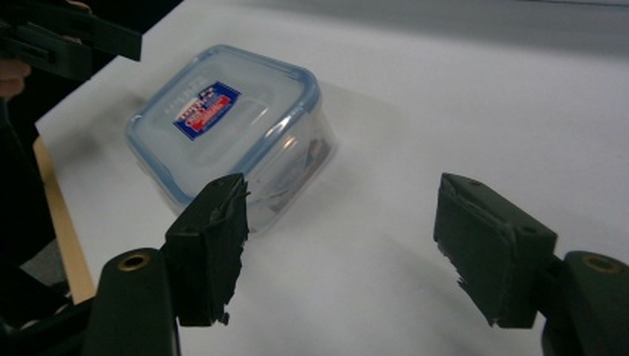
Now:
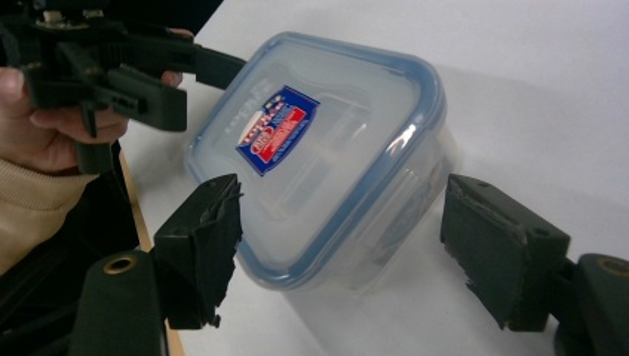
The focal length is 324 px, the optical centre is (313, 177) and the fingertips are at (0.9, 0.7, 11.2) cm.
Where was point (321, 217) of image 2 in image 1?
[232, 163]
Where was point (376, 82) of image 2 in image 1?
[279, 82]
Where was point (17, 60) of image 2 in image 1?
out of view
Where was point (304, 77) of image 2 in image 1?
[232, 76]
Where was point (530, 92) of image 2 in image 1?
[382, 106]
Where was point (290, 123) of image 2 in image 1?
[217, 106]
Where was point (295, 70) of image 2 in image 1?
[226, 71]
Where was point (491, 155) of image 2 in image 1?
[356, 143]
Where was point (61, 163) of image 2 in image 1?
out of view
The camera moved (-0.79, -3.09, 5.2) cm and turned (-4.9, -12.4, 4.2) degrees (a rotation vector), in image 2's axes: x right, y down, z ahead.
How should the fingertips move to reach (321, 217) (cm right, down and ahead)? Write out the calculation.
Match in image 1: (232, 163)
Lens distortion: small
With the camera's turn undone = (232, 163) rotated by (4.9, 12.4, -4.2) degrees = (302, 139)
Shift in y = 139 - 217 = -78 px
Pixels from centre = 139 - 177 = -38 px
Depth = (focal length * move down - pixels from centre * move ahead) / shift = (324 * (-3.09) - (-38) * 5.2) / (-78) = (-1001.16 - (-197.6)) / (-78) = -803.56 / (-78) = 10.3 cm
Right of the camera = (x - centre x) * depth / focal length = (321 - 313) * 10.3 / 324 = 0.3 cm
Down from the camera = (y - centre y) * depth / focal length = (217 - 177) * 10.3 / 324 = 1.3 cm
From the fingertips = (right, down, depth) - fingertips = (0.3, 1.3, 10.3) - (0.9, 0.7, 11.2) = (-0.6, 0.6, -0.9) cm
Between the fingers? yes
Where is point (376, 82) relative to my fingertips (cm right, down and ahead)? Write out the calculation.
Match in image 1: (279, 82)
Lens distortion: small
With the camera's turn undone = (279, 82) rotated by (4.9, 12.4, -4.2) degrees = (341, 51)
Shift in x = 341 - 376 = -35 px
Pixels from centre = 341 - 313 = 28 px
Depth = (focal length * move right - pixels from centre * move ahead) / shift = (324 * (-0.79) - 28 * 5.2) / (-35) = (-255.96 - 145.6) / (-35) = -401.56 / (-35) = 11.5 cm
Right of the camera = (x - centre x) * depth / focal length = (376 - 313) * 11.5 / 324 = 2.2 cm
Down from the camera = (y - centre y) * depth / focal length = (82 - 177) * 11.5 / 324 = -3.4 cm
From the fingertips = (right, down, depth) - fingertips = (2.2, -3.4, 11.5) - (0.9, 0.7, 11.2) = (1.3, -4.1, 0.3) cm
Between the fingers? no
